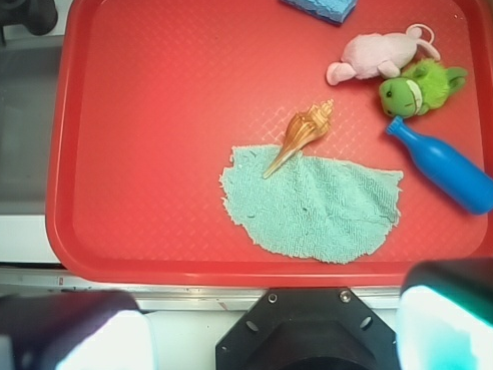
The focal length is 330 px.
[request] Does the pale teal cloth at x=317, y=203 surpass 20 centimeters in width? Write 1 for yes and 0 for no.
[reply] 0
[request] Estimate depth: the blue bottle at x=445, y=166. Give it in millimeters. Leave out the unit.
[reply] 273
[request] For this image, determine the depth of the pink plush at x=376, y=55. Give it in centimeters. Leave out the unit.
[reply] 27.6
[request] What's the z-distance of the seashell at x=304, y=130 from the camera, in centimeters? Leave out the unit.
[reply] 27.6
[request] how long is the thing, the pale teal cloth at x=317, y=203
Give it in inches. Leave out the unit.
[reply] 6.2
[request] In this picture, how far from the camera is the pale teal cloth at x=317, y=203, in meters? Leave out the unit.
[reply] 0.293
